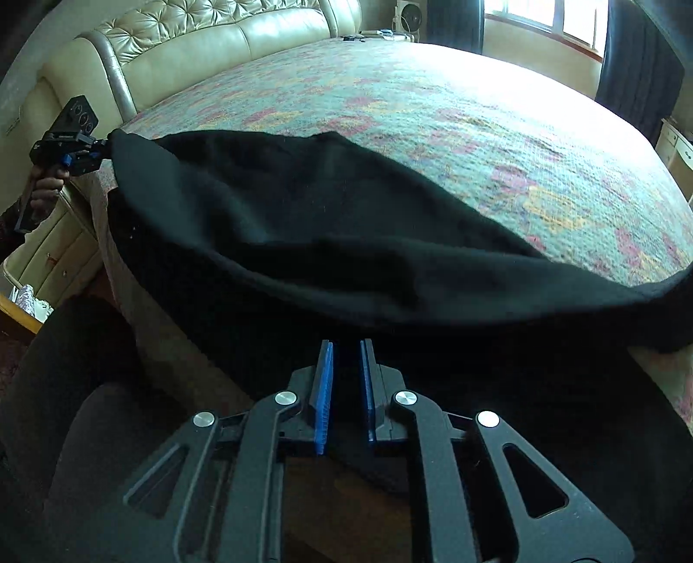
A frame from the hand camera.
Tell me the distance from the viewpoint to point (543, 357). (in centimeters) Point (543, 357) sits about 10.7 centimeters away.
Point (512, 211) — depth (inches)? Roughly 8.4 inches from the viewpoint.
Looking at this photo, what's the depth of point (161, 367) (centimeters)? Approximately 15.8 centimeters.
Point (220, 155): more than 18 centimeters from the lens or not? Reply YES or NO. YES
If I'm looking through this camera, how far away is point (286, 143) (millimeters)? About 256 millimeters from the camera.
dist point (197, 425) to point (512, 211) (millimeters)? That's roughly 275 millimeters.
